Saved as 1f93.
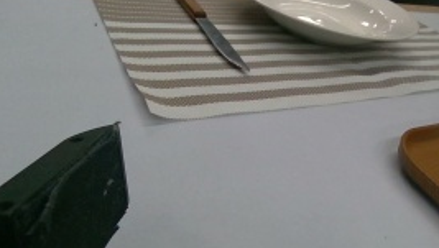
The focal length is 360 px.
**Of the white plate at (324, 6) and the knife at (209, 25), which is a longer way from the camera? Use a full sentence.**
Comparing the white plate at (324, 6) with the knife at (209, 25), the object at greater depth is the white plate.

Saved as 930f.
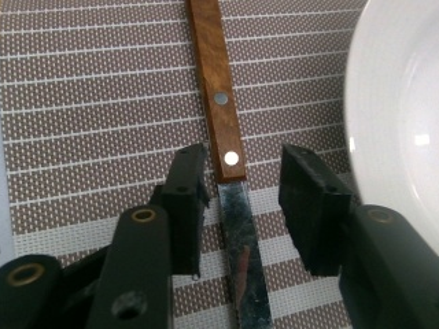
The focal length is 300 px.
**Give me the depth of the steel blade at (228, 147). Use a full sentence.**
The steel blade at (228, 147) has a depth from the camera of 13.3 centimetres.

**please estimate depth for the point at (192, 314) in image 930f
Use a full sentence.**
The distance between the lens and the point at (192, 314) in image 930f is 12.5 centimetres.

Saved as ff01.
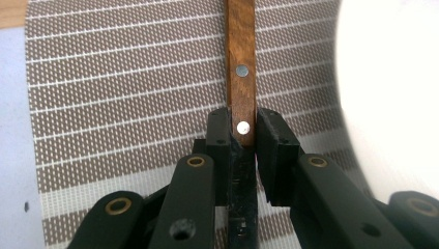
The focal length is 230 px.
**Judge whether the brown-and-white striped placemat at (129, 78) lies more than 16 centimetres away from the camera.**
No.

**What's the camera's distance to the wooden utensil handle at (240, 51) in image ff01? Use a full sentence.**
The wooden utensil handle at (240, 51) in image ff01 sits 10.5 centimetres from the camera.

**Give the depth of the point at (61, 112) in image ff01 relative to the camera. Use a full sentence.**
The point at (61, 112) in image ff01 appears at a camera distance of 11.1 centimetres.

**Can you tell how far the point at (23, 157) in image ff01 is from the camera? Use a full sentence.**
The distance from the camera to the point at (23, 157) in image ff01 is 10.5 centimetres.

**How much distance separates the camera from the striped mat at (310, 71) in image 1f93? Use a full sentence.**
Seen from the camera, the striped mat at (310, 71) in image 1f93 lies at a depth of 31.1 centimetres.

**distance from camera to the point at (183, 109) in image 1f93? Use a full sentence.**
The depth at the point at (183, 109) in image 1f93 is 23.5 centimetres.

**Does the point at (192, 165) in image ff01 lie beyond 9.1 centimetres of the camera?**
No.

